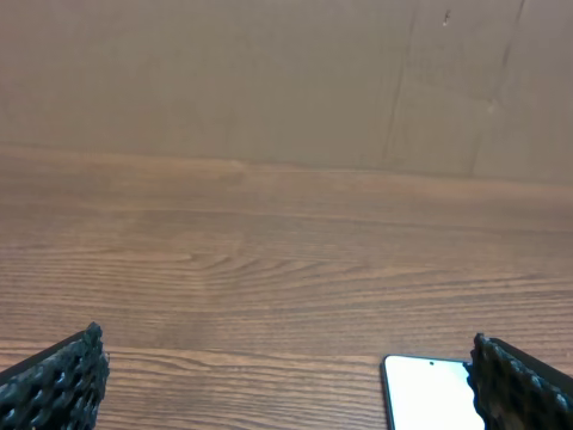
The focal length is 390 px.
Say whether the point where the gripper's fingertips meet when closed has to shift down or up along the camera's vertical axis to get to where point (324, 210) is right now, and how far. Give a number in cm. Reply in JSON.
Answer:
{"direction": "up", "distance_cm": 3.9}

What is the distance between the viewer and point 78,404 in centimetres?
8.5

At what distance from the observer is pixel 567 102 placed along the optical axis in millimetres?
580

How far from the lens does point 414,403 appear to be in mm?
268

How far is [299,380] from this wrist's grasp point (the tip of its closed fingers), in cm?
20.6

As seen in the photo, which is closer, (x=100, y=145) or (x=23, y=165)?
(x=23, y=165)

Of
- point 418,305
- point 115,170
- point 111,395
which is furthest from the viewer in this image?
point 115,170

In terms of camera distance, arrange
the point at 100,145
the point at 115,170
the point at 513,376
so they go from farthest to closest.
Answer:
the point at 100,145
the point at 115,170
the point at 513,376

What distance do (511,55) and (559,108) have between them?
0.121 metres

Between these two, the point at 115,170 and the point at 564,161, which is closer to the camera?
the point at 115,170

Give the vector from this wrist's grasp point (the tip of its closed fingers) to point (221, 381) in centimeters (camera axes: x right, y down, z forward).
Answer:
(-4.7, 8.5, 18.2)

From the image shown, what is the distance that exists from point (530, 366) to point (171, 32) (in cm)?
58.0

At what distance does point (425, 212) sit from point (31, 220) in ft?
1.573

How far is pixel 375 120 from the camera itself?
1.952 feet

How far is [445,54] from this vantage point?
0.549 meters

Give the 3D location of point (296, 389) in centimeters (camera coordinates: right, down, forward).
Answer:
(0.7, 12.5, 27.5)

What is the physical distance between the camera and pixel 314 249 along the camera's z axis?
42.8 centimetres

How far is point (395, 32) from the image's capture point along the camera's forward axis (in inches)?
21.14

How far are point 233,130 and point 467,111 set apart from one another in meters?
0.361

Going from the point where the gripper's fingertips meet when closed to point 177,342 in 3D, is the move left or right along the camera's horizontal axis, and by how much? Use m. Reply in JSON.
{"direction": "left", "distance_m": 0.086}

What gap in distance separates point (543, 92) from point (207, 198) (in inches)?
20.57

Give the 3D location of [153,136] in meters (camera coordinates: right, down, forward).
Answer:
(-0.208, -0.122, 0.607)

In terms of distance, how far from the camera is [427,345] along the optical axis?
0.318m

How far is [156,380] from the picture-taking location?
27.5cm

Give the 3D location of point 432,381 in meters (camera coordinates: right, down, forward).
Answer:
(0.109, 0.124, 0.285)

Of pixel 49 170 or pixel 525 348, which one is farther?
pixel 49 170

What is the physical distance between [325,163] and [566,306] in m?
0.375
